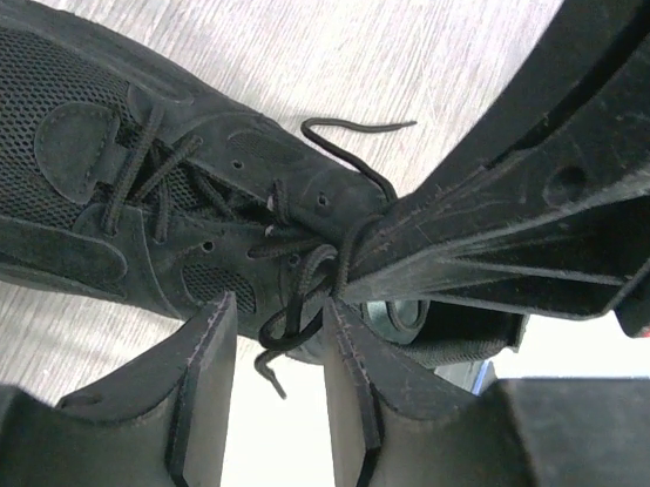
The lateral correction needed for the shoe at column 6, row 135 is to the left.
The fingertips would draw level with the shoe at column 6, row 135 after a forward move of 2.8 cm.
